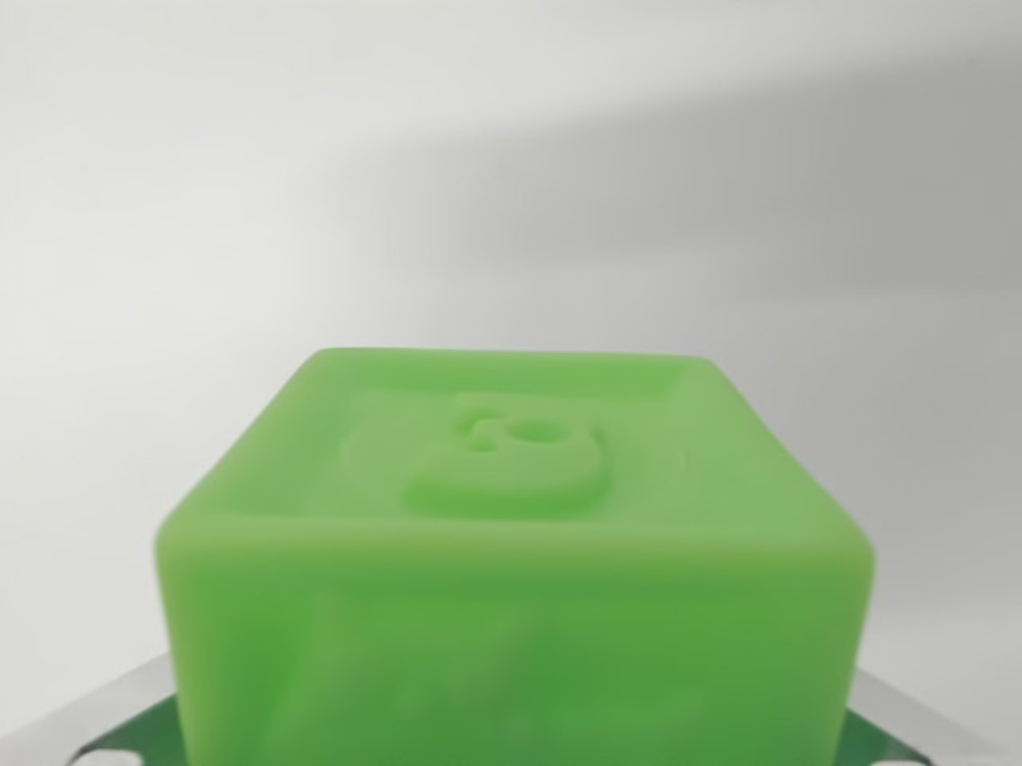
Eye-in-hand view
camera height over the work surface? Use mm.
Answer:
268
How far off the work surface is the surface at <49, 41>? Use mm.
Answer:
0
